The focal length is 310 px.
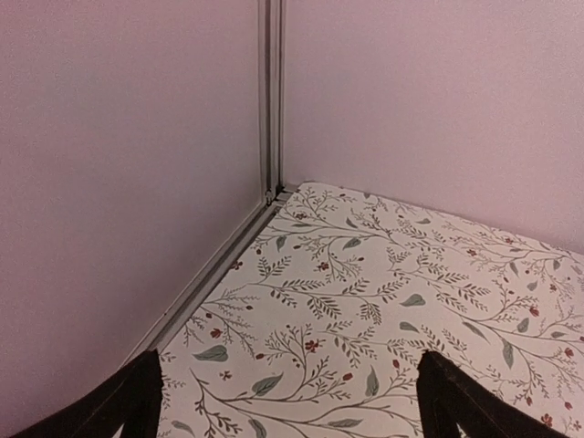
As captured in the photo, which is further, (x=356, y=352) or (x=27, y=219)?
(x=356, y=352)

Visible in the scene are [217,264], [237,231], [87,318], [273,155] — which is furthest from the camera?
[273,155]

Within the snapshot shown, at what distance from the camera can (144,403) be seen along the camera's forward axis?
0.260 ft

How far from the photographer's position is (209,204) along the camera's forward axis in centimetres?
41.2

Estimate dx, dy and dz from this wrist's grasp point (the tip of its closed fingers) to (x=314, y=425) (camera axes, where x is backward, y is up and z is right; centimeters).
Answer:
(-12.6, -12.5, 2.1)

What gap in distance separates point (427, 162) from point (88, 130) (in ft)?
1.470

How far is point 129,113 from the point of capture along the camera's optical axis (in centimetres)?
24.6

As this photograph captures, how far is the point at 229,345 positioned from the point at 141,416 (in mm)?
217

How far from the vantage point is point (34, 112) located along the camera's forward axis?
0.159 metres

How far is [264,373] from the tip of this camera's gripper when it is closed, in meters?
0.194

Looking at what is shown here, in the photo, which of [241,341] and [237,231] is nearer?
[241,341]

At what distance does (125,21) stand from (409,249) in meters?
0.421

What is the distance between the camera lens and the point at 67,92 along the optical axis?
7.10 inches

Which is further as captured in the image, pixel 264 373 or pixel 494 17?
pixel 494 17

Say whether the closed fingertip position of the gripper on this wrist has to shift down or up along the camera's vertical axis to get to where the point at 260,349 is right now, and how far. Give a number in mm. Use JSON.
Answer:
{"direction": "down", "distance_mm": 79}

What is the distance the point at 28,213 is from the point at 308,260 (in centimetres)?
31.0

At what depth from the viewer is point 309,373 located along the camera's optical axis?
0.262 m

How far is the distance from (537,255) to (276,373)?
431 mm

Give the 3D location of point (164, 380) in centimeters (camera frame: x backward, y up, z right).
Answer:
(-24.8, -15.5, -11.6)

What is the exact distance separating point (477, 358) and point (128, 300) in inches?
14.73

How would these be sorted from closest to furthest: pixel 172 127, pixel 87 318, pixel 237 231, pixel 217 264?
1. pixel 87 318
2. pixel 172 127
3. pixel 217 264
4. pixel 237 231

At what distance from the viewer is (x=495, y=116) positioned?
36.7 cm

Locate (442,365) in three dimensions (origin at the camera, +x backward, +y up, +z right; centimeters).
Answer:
(-7.9, -4.5, 4.6)

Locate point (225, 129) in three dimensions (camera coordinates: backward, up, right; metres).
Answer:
(-0.407, 0.116, -0.086)

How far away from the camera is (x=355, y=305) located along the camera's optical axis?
32.8 centimetres

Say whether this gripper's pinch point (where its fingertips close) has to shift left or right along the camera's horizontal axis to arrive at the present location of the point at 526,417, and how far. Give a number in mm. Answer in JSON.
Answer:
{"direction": "right", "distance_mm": 56}

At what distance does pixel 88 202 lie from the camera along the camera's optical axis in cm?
22.7
